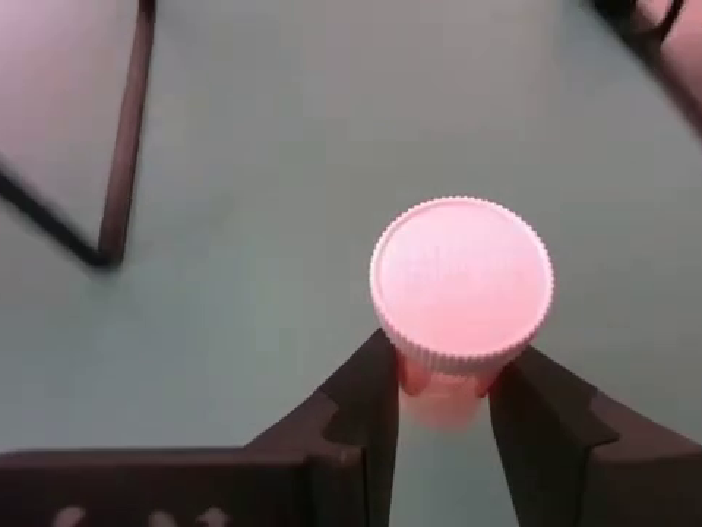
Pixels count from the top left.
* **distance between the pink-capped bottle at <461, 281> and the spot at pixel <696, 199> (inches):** 5.8
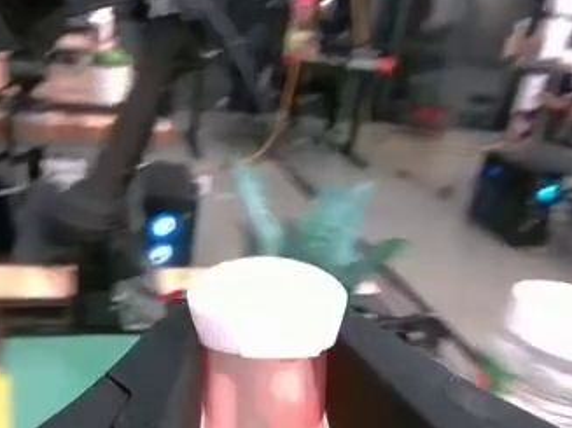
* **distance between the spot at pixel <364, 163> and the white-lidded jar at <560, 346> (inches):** 166.0
